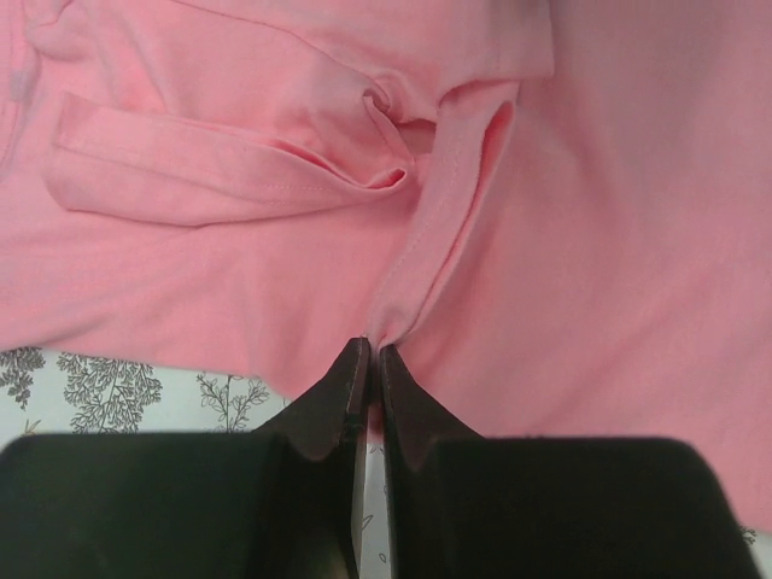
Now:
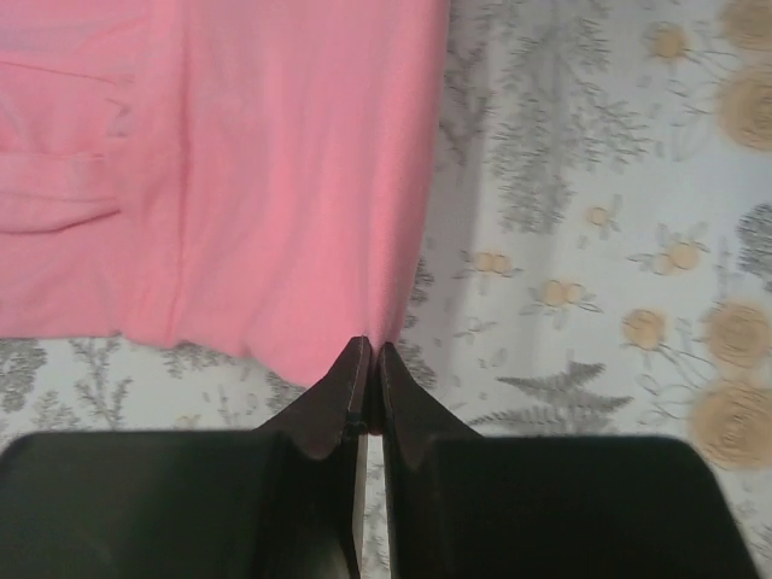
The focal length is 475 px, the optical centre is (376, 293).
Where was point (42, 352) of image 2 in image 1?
[156, 385]
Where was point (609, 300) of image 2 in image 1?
out of view
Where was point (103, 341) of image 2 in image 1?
[242, 386]
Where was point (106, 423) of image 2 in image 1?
hidden
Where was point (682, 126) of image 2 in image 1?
out of view
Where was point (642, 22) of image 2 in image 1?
out of view
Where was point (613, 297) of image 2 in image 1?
out of view
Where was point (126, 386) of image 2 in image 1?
hidden
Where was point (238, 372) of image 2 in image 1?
hidden
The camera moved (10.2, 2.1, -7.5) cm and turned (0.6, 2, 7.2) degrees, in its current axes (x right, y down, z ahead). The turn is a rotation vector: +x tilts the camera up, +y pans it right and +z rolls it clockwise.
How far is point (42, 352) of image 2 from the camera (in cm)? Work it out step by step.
In image 1: (156, 385)
Lens distortion: small
Without the rotation = (156, 385) rotated by (-0.6, -2, -7.2) degrees = (149, 420)
Parallax in x = 149 − 42 = 107 px
Pixels from centre = 149 − 376 = -227 px
Depth = (focal length × move right − pixels from centre × move ahead) / parallax = (475 × 10.2 − (-227) × (-7.5)) / 107 = (4845 − 1702.5) / 107 = 3142.5 / 107 = 29.4 cm
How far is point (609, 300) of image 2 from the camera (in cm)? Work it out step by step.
In image 1: out of view, so can't triangulate
Depth ≈ 22.5 cm
